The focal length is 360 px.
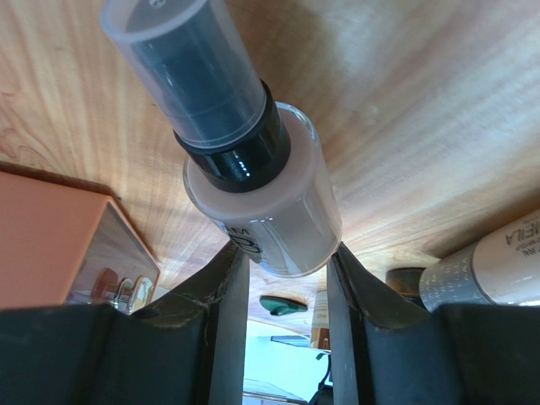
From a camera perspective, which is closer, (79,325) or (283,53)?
(79,325)

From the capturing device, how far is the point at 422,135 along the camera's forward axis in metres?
0.098

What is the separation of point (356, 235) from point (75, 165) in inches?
5.32

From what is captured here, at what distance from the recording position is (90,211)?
0.601 feet

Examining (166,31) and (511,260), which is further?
(511,260)

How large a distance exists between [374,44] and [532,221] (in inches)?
3.18

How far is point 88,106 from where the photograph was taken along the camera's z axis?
0.122 meters

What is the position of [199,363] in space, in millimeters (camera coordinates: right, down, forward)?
(-13, 30, 68)

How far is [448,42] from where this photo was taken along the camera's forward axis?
71mm

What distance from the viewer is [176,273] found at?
1.184ft

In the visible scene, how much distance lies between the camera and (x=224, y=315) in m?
0.089

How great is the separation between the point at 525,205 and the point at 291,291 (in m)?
0.238

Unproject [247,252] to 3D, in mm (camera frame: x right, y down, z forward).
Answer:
(-6, 14, 106)

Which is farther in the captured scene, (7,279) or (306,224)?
(7,279)

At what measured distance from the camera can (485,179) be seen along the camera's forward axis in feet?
0.362

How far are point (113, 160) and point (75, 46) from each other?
6.5cm

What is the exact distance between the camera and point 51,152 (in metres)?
0.162

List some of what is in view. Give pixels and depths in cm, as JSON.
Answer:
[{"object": "small beige tube", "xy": [264, 194], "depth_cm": 8.2}]
